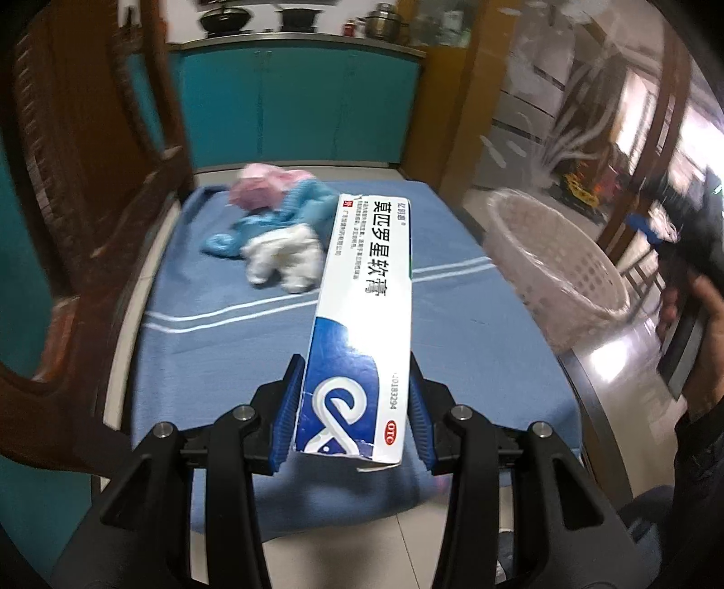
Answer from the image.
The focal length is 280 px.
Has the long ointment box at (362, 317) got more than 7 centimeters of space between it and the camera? yes
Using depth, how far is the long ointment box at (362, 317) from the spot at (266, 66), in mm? around 1482 millimeters
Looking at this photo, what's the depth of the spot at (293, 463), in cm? around 15.6 centimeters
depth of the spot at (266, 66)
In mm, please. around 993 millimeters
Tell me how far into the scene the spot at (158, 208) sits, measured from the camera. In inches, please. around 8.9 inches
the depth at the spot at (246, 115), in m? around 1.166 meters
